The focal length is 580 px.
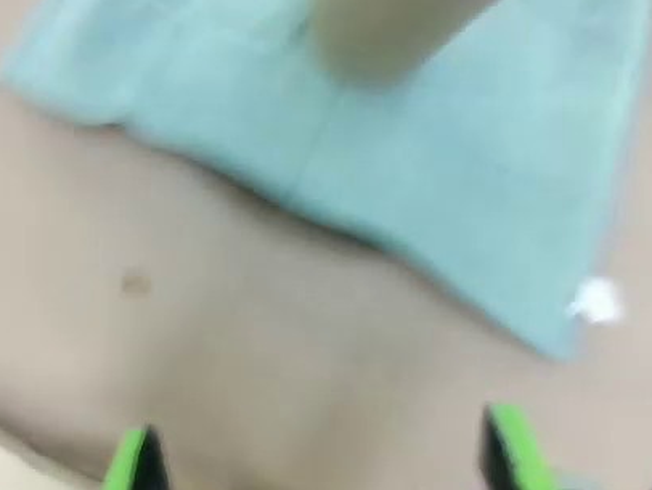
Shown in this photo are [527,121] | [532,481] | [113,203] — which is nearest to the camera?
[532,481]

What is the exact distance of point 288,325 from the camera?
301mm

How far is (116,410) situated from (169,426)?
29 mm

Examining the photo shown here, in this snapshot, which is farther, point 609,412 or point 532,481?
point 609,412

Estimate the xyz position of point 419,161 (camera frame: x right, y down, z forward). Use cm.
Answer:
(5.1, -4.5, 31.1)

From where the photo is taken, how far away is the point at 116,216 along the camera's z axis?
0.290 metres

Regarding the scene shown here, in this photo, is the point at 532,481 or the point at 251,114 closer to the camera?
the point at 532,481

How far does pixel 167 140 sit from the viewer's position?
0.920ft

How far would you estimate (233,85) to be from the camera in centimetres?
29.8

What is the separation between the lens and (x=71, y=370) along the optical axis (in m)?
0.283

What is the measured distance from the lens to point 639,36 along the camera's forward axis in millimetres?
319

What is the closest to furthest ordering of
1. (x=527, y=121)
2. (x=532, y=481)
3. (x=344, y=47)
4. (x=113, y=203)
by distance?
(x=532, y=481), (x=344, y=47), (x=113, y=203), (x=527, y=121)

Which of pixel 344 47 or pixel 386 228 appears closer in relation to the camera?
pixel 344 47

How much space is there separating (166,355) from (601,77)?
0.297 meters

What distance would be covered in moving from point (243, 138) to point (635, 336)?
0.266m

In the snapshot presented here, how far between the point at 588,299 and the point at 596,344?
0.093 ft

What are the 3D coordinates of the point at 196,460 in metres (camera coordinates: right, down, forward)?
(-0.067, 0.115, 0.290)

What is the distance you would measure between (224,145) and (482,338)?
0.175 metres

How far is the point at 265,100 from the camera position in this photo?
0.984 feet

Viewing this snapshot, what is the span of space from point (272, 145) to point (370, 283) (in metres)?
0.089

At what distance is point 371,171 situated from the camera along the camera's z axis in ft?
1.003

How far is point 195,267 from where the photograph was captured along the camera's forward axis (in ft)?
0.967

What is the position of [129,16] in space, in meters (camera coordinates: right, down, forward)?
(-0.103, -0.121, 0.281)
